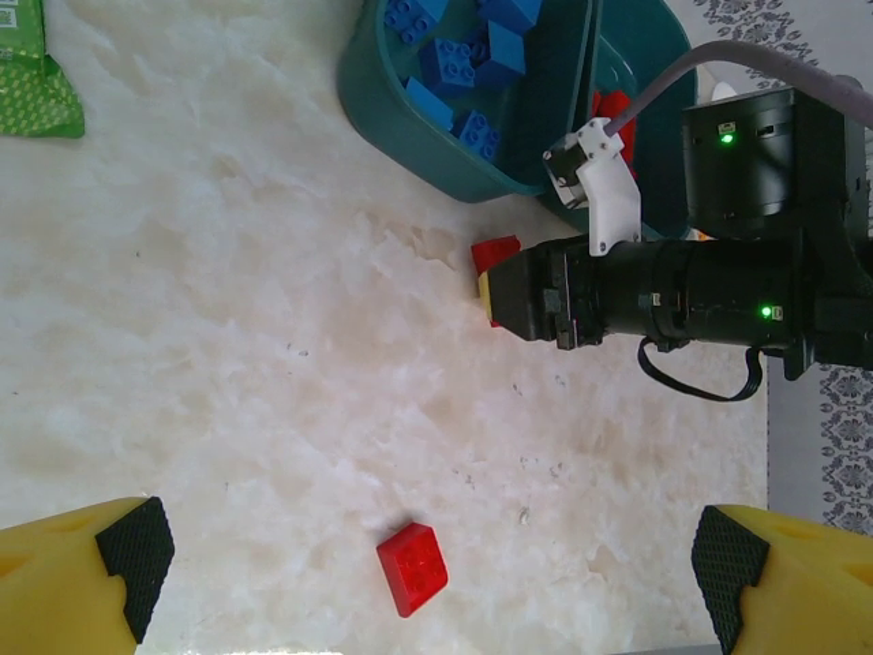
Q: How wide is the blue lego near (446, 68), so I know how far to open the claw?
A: 3.7 centimeters
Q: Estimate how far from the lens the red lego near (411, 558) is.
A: 31.8 centimeters
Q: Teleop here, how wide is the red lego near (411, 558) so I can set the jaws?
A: 3.6 centimeters
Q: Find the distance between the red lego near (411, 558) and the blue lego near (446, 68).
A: 32.3 centimeters
